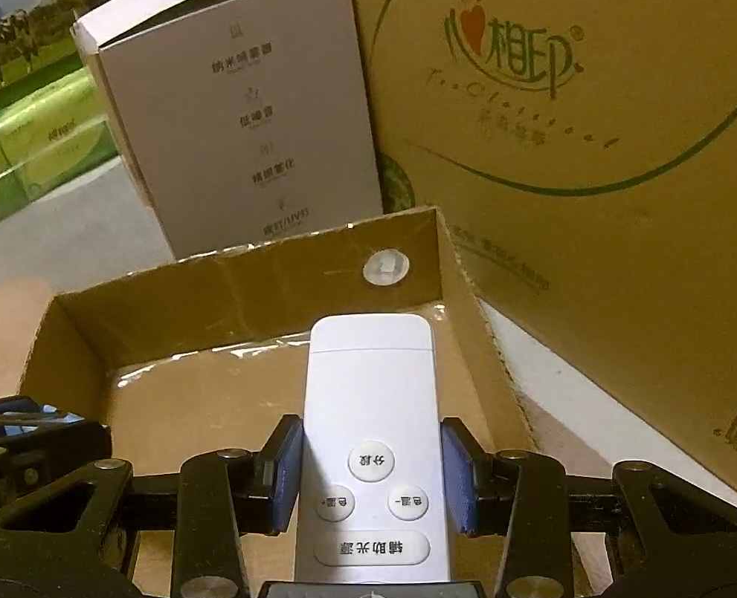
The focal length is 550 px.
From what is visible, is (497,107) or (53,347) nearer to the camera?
(497,107)

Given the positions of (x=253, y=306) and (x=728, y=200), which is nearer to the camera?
(x=728, y=200)

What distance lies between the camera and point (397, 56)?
0.846 ft

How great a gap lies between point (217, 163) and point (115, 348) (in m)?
0.122

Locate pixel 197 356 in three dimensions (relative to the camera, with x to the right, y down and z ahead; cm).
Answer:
(-9.8, 3.3, 30.7)

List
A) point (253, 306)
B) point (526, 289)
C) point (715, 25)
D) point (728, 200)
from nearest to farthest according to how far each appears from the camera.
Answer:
point (715, 25) < point (728, 200) < point (526, 289) < point (253, 306)

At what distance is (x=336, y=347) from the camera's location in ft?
0.496

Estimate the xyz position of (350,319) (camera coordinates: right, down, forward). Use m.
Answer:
(-0.005, 0.006, 0.158)

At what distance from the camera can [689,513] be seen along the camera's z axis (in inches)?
2.83

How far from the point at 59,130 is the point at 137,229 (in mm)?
179

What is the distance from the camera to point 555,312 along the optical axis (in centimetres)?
25.8

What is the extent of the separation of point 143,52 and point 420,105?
13.7 cm

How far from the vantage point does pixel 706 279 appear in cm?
17.1

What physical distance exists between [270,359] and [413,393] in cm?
17.2

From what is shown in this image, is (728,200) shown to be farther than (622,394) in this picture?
No

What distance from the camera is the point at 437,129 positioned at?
0.862 ft

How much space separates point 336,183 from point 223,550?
0.894ft

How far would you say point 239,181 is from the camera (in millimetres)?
284

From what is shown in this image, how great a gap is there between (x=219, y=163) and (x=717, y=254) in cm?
23.0

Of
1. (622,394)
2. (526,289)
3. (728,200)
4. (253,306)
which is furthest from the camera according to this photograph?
(253,306)

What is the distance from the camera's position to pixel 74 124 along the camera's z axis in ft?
1.602

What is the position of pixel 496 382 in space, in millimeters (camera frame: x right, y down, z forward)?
(50, 33, 214)

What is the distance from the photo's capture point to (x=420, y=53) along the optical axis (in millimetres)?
241
